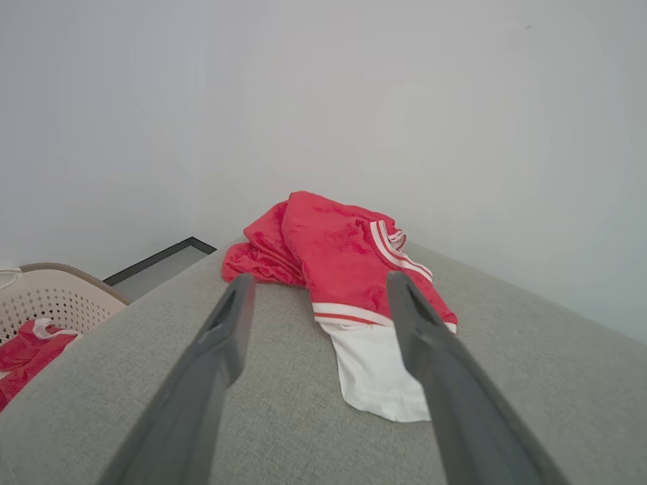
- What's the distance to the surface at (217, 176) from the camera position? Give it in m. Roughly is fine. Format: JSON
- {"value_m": 0.82}
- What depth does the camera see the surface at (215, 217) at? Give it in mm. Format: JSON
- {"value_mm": 878}
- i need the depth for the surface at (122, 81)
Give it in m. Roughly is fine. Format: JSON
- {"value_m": 0.61}
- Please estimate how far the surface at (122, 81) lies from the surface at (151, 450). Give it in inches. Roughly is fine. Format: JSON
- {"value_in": 29}
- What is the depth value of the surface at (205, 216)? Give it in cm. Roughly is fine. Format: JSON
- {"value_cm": 89}
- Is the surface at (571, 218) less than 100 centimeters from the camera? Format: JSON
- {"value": true}
